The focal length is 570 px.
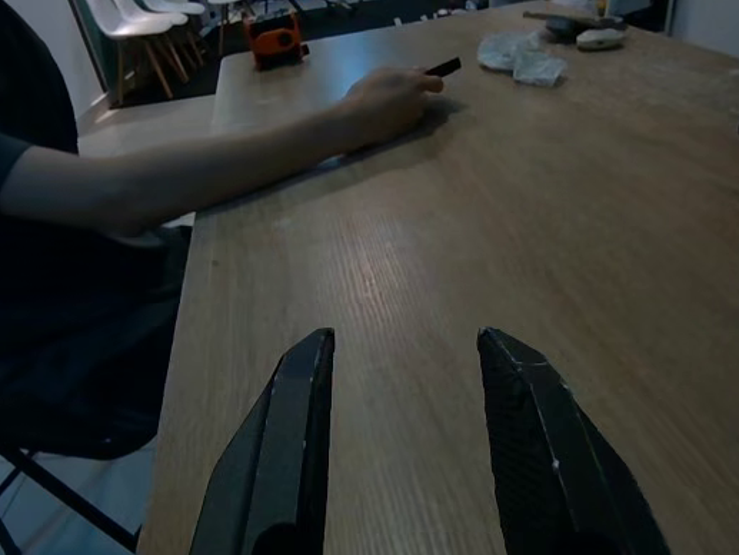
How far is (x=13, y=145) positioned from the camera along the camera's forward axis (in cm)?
56.7

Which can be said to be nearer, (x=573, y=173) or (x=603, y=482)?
(x=603, y=482)

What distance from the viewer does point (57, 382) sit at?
0.791 metres

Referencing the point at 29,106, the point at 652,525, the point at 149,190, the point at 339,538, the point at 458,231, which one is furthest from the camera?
the point at 29,106

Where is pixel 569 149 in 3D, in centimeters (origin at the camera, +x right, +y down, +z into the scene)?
(20.4, -12.9, 58.4)

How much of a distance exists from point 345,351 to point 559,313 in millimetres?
142

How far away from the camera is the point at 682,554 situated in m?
0.235

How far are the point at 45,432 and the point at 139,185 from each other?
49.3 cm

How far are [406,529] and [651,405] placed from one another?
0.478ft

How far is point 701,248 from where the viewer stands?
412 mm

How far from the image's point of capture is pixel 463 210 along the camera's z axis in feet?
1.672

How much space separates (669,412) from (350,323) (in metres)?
0.200

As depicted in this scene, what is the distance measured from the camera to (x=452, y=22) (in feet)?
3.647

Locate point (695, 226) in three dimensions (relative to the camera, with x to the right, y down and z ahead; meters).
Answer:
(0.248, -0.038, 0.436)

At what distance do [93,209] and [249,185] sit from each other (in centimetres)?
15.3

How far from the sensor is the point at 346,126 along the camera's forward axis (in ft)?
2.044

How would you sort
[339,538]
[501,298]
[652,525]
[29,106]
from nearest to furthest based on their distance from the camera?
[652,525], [339,538], [501,298], [29,106]

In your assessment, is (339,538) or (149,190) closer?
(339,538)

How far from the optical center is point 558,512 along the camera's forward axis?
0.071m

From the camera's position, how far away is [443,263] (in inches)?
17.49

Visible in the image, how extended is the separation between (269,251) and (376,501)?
0.893ft

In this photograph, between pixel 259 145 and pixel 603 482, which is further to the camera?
pixel 259 145

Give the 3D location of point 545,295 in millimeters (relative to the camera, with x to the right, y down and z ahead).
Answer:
(121, 13, 393)
